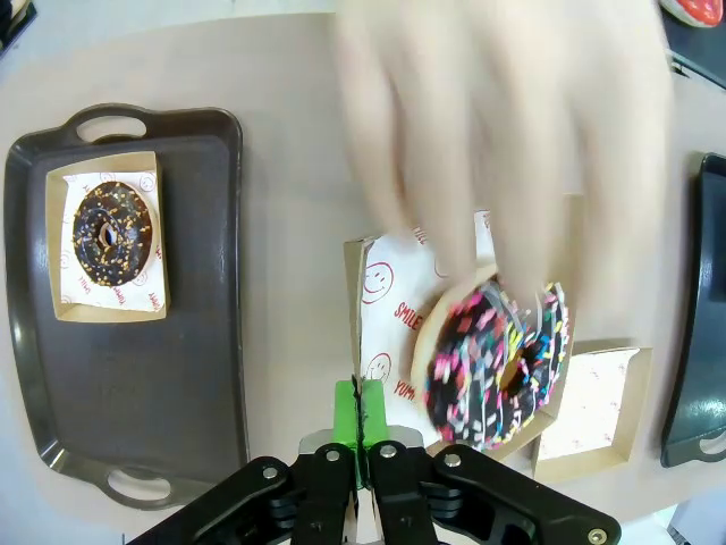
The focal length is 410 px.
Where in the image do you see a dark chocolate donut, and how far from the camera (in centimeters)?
(111, 231), 30.8 centimeters

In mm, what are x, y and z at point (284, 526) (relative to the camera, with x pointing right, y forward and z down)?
(-20, 91, 64)

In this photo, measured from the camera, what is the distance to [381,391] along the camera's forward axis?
5.23 inches

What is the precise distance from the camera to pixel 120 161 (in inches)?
12.12

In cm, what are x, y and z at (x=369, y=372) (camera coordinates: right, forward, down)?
(0.3, 15.4, 3.6)

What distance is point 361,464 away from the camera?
10.8 cm

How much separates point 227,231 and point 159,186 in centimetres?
7.3

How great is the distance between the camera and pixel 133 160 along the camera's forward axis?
30.8cm

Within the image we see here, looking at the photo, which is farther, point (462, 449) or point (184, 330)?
point (184, 330)

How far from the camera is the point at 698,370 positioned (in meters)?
0.382

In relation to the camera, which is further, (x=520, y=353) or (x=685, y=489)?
(x=685, y=489)

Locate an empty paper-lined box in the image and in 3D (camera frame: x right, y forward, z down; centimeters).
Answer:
[590, 402], at (24.9, 38.6, 13.6)

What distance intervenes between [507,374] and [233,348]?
0.855ft

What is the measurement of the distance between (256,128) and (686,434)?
63.0 cm

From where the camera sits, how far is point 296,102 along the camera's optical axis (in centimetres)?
34.2

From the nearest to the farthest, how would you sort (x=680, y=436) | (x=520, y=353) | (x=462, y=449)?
(x=462, y=449) → (x=520, y=353) → (x=680, y=436)

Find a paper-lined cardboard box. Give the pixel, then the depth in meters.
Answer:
(380, 285), 0.146 meters

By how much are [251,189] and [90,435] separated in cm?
33.7

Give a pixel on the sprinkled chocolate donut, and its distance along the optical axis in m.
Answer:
[496, 359], 0.173 m

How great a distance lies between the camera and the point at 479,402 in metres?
0.172

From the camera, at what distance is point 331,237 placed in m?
0.357
